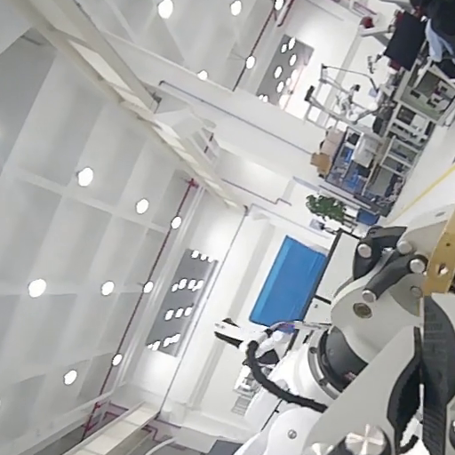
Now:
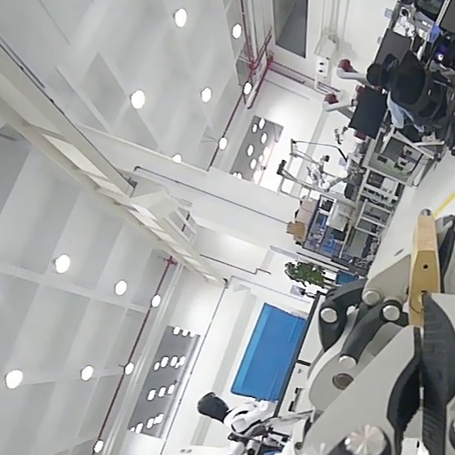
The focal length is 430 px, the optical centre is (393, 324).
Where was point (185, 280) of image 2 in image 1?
[206, 204]
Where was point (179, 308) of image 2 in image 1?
[198, 232]
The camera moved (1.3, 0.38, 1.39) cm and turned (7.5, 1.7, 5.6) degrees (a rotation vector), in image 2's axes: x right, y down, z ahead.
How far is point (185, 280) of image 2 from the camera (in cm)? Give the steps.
Match in image 1: (206, 204)
Lens distortion: small
Without the rotation = (206, 204) rotated by (-7.5, -1.7, -5.6) degrees = (187, 281)
Shift in x = 187 - 185 = 2 px, too small to triangulate
Estimated depth ≈ 607.6 cm
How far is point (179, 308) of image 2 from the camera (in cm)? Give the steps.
Match in image 1: (198, 232)
Lens distortion: small
Without the rotation = (198, 232) rotated by (-7.5, -1.7, -5.6) degrees = (180, 309)
Shift in x = 180 - 179 = 1 px, too small to triangulate
Estimated depth ≈ 598.2 cm
